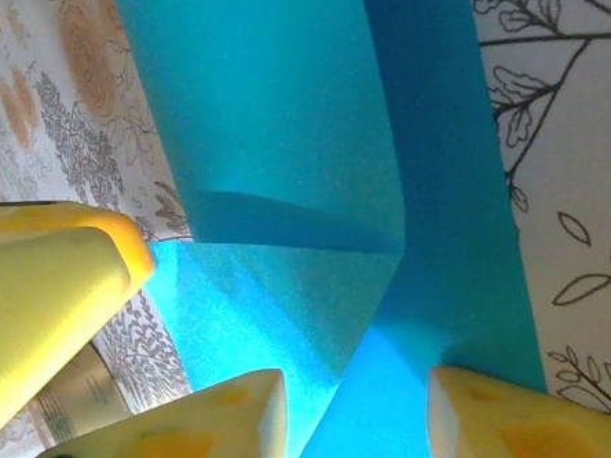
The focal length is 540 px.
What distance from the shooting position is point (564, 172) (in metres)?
0.06

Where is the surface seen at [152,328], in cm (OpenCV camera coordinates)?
(-6.3, 4.1, 23.3)

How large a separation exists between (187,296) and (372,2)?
10.5 centimetres

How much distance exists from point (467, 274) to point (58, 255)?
0.07 meters

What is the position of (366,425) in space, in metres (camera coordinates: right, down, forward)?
(0.014, 0.043, 0.121)

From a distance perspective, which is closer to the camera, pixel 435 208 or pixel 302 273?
pixel 435 208

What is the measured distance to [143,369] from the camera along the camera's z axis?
272mm

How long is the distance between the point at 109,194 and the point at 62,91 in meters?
0.04

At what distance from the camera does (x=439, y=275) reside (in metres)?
0.08

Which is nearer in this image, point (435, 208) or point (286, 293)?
point (435, 208)

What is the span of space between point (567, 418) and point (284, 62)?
0.07 metres

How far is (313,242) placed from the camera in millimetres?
109

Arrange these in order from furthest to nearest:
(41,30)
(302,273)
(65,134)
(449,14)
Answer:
(65,134) → (41,30) → (302,273) → (449,14)

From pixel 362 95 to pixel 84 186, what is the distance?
184 millimetres

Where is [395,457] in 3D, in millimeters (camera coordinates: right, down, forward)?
(19, 48, 116)

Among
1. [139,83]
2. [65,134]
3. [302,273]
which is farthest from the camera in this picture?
[65,134]

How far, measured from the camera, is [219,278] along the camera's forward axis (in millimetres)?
141

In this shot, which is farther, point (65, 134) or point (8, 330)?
point (65, 134)

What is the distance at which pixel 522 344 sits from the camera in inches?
3.01

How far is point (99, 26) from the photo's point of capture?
0.16 meters

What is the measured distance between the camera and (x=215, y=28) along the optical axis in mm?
108

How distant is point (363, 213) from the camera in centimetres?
9.3
